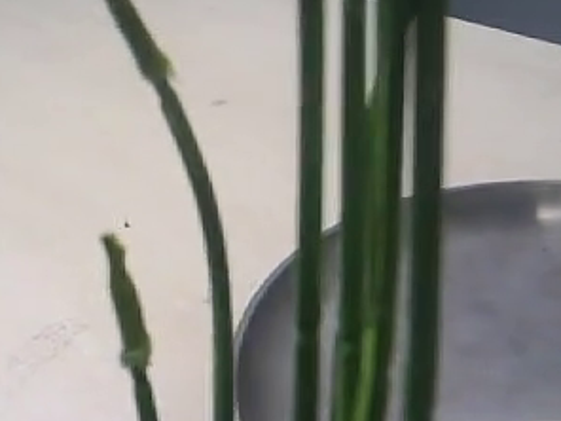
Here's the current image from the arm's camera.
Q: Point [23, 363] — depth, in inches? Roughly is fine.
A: 14 inches
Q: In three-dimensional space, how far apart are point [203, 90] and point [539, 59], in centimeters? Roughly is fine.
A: 20 centimeters
